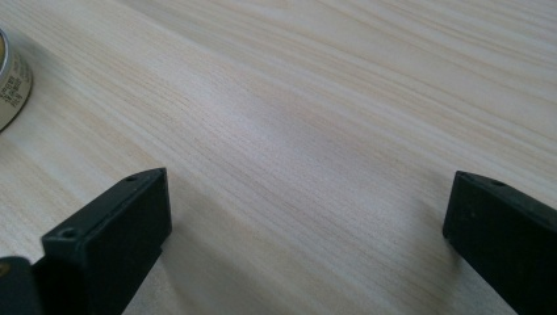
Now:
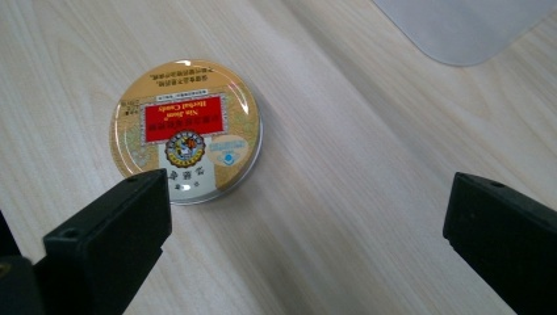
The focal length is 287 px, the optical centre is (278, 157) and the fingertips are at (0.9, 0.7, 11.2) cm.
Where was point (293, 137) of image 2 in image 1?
[74, 69]
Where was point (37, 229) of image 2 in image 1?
out of view
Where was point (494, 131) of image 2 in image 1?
[296, 15]
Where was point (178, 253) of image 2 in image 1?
out of view
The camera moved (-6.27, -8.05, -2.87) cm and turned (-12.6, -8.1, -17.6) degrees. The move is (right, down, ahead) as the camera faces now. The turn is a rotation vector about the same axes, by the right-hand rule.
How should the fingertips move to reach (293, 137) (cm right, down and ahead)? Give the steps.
In image 1: (74, 69)
Lens distortion: small
Corrected for the turn = (74, 69) rotated by (12.6, 8.1, 17.6) degrees = (156, -51)
Shift in y = -51 - 137 = -188 px
Pixels from centre = -51 - 157 = -208 px
Depth = (focal length * move down - pixels from centre * move ahead) / shift = (287 * (-8.05) - (-208) * (-2.87)) / (-188) = (-2310.35 - 596.96) / (-188) = -2907.31 / (-188) = 15.5 cm
Right of the camera = (x - centre x) * depth / focal length = (293 - 278) * 15.5 / 287 = 0.8 cm
Down from the camera = (y - centre y) * depth / focal length = (137 - 157) * 15.5 / 287 = -1.1 cm
Offset = (right, down, depth) - fingertips = (0.8, -1.1, 15.5) - (0.9, 0.7, 11.2) = (-0.1, -1.8, 4.3) cm
Is that point where the fingertips would close? no
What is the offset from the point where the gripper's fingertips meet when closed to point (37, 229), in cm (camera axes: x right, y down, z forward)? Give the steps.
In image 1: out of view, so can't triangulate
Depth by eye: about 14.5 cm
Right of the camera = (x - centre x) * depth / focal length = (37 - 278) * 14.5 / 287 = -12.2 cm
Down from the camera = (y - centre y) * depth / focal length = (229 - 157) * 14.5 / 287 = 3.6 cm
Offset = (right, down, depth) - fingertips = (-12.2, 3.6, 14.5) - (0.9, 0.7, 11.2) = (-13.1, 2.9, 3.3) cm
Is that point where the fingertips would close? no
